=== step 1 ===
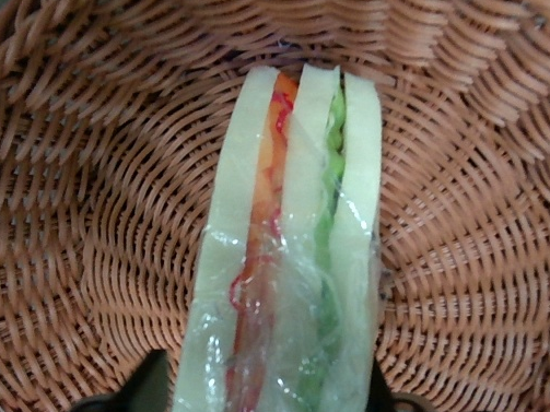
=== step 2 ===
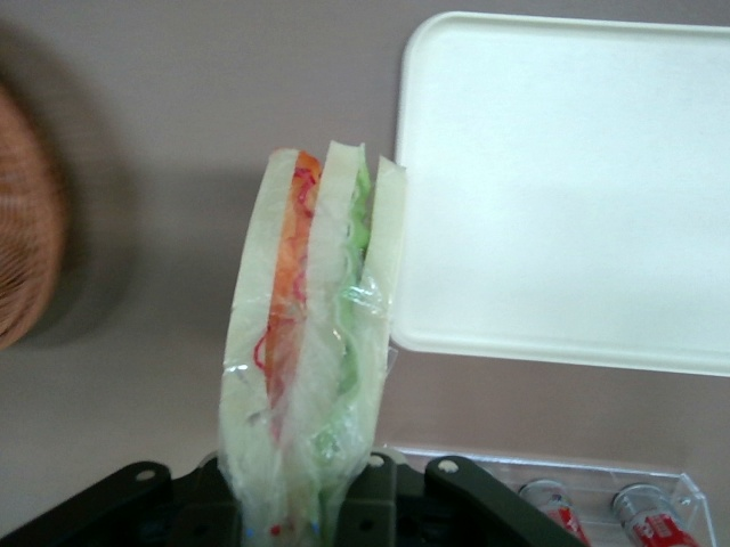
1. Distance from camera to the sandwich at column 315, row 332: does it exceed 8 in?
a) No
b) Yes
a
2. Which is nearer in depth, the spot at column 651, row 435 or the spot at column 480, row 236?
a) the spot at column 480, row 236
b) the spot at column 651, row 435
a
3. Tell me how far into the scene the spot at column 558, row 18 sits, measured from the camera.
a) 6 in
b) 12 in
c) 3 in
b
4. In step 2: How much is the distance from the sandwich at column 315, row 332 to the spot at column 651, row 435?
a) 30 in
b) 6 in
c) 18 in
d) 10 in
c
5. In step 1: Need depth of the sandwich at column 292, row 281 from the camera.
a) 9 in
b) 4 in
b
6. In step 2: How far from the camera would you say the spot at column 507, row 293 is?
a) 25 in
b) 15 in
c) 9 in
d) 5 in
b
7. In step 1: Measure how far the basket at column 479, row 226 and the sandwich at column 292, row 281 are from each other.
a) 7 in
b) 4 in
b
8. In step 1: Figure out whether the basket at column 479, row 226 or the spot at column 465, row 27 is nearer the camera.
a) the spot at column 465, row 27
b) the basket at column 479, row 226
a
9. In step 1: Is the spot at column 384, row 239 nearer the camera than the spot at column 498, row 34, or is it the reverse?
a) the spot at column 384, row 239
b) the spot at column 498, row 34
b
